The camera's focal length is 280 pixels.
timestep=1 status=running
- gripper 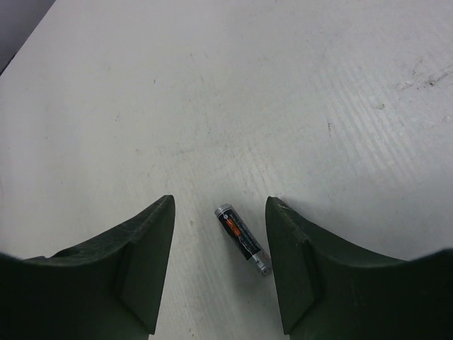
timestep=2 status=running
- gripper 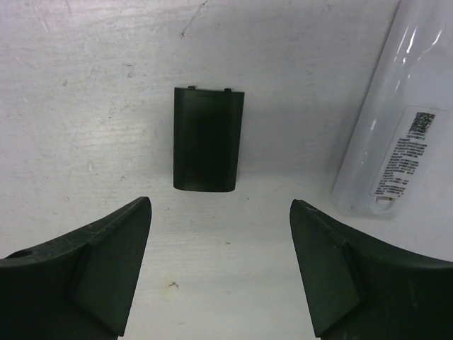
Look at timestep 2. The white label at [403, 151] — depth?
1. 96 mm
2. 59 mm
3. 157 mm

3.

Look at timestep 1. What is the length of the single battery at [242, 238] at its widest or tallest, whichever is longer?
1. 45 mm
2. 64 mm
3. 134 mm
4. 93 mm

1.

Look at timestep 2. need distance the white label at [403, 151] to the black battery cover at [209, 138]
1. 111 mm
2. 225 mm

1.

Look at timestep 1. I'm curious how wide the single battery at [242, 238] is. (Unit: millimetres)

10 mm

